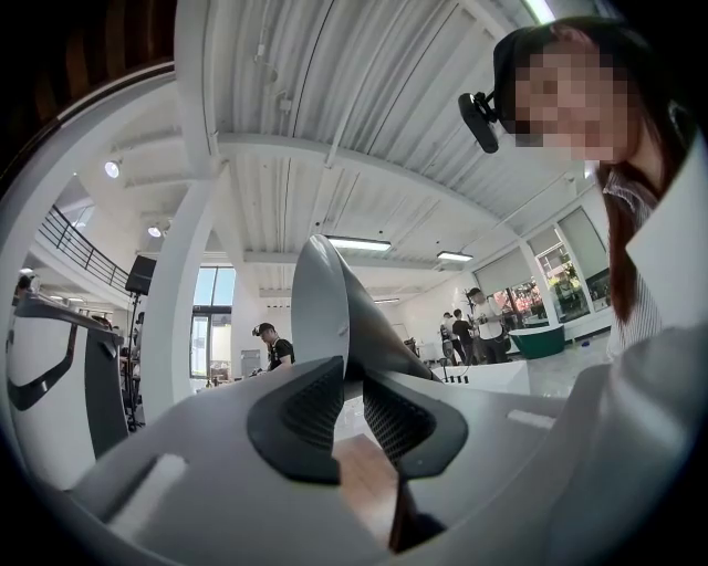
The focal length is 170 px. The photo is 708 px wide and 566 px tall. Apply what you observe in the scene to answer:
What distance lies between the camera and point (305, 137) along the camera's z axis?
1192 mm

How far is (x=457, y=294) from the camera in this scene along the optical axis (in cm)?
475.8

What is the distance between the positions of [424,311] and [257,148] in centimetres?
600.0

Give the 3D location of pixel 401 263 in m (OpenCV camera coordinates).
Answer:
(1.114, -0.408, 3.761)

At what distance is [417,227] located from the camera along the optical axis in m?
2.716

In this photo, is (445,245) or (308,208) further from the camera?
(445,245)

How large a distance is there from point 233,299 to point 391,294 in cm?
575.7

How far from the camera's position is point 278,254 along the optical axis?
274.1cm

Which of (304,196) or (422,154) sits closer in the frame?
(422,154)

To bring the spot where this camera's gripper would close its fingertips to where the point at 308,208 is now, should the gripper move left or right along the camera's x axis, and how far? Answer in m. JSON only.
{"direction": "left", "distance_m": 0.585}

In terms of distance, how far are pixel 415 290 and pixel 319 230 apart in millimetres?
4045

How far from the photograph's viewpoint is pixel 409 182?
62.84 inches

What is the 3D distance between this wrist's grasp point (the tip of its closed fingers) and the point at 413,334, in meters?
6.343

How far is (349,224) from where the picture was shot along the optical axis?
2.465 metres

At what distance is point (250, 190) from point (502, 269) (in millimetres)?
6037

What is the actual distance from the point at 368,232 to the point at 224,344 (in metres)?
6.378

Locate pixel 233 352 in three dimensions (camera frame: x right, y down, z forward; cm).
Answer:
(-417.9, 250.2, 490.2)

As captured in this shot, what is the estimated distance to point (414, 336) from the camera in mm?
5701

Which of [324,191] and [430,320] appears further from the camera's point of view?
[430,320]

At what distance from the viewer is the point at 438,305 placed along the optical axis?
5202mm

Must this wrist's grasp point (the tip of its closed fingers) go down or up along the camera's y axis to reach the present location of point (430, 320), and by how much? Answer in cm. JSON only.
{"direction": "down", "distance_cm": 127.8}

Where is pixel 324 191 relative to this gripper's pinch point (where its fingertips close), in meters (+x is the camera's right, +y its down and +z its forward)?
(-0.341, -1.117, 1.719)

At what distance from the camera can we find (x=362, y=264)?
3.342 m

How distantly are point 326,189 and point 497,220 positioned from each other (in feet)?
10.107

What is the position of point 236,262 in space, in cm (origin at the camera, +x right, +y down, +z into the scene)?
(-190.4, -30.7, 240.3)

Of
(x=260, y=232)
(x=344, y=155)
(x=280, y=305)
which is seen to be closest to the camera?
(x=344, y=155)

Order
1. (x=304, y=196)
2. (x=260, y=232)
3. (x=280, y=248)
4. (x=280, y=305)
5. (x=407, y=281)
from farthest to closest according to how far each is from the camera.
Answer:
(x=280, y=305) > (x=407, y=281) > (x=280, y=248) > (x=260, y=232) > (x=304, y=196)
